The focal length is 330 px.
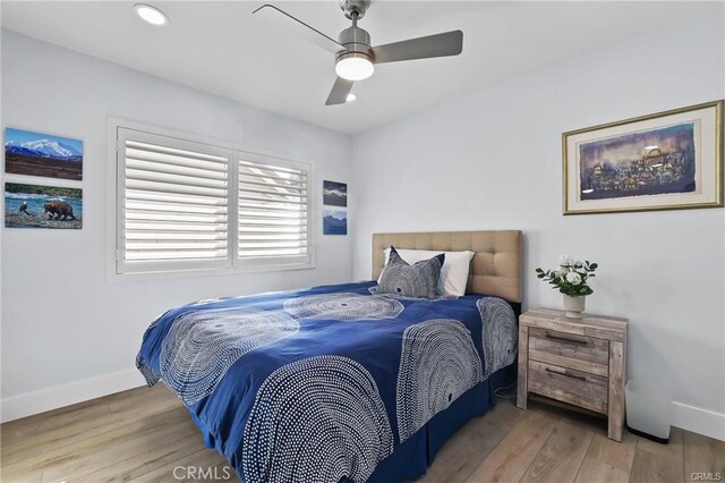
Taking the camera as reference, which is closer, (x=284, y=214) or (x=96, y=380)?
(x=96, y=380)

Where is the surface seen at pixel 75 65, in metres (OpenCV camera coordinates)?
(-2.13, -1.31, 2.47)

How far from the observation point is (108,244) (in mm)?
2600

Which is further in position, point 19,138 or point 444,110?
point 444,110

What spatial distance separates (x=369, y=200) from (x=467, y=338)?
2.45 meters

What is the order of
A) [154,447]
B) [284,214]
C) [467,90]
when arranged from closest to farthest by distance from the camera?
[154,447], [467,90], [284,214]

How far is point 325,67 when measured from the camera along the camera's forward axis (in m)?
2.67

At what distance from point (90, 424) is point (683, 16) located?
15.0 ft

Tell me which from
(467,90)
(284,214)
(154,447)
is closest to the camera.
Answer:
(154,447)

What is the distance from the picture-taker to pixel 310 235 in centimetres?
396

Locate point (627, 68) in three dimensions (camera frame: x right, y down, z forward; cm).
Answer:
(184, -120, 232)

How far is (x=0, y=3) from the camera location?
2.00 meters

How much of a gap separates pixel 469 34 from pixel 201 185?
252 centimetres

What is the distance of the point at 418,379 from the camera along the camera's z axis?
1.62 meters

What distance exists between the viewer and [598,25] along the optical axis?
2160 millimetres

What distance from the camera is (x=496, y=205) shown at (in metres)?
2.98

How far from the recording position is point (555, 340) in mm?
2203

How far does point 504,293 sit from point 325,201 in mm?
2310

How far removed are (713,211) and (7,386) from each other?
4636 millimetres

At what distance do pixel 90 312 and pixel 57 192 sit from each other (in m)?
0.91

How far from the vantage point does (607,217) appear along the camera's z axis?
7.82ft

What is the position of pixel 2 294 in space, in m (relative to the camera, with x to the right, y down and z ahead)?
(-2.39, 0.35, 2.21)

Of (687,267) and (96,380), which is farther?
(96,380)
